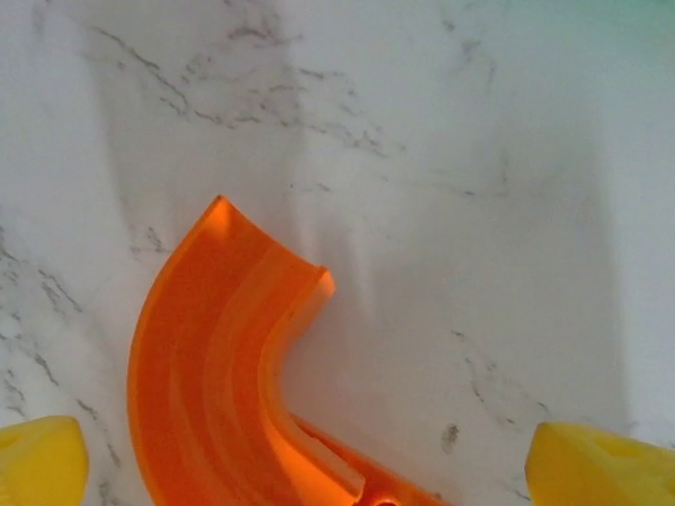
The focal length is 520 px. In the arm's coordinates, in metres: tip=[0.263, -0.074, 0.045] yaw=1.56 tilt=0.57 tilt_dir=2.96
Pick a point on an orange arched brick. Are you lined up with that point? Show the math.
Orange arched brick: pixel (198, 431)
Going straight down, the gripper lands at: (301, 431)
Gap right in the image ~ -0.021 m
Gap up in the image ~ -0.001 m
Image right, in the arm's axes = (cos(yaw), sin(yaw)) = (cos(1.56), sin(1.56)) = (0.011, 1.000)
Image up, in the arm's axes = (-sin(yaw), cos(yaw)) = (-1.000, 0.011)
Move = gap right * image right + gap up * image up = -0.021 * (0.011, 1.000) + (-0.001) * (-1.000, 0.011) = (0.001, -0.021) m
Target = tip + move = (0.263, -0.074) + (0.001, -0.021) = (0.264, -0.095) m
Length of the move = sqrt(0.001**2 + (-0.021)**2) = 0.021 m
Lined up (within 0.02 m)? 0.021 >= 0.02, so no
